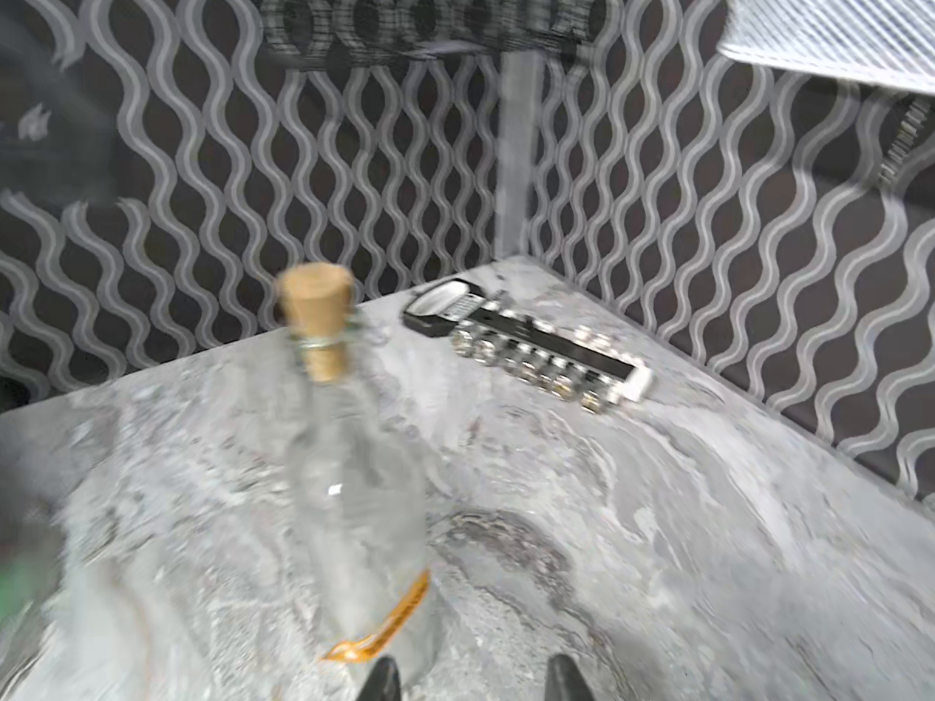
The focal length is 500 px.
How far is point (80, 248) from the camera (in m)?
0.541
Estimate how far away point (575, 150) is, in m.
0.722
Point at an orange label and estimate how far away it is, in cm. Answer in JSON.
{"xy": [395, 624], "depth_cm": 27.5}
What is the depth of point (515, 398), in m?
0.561
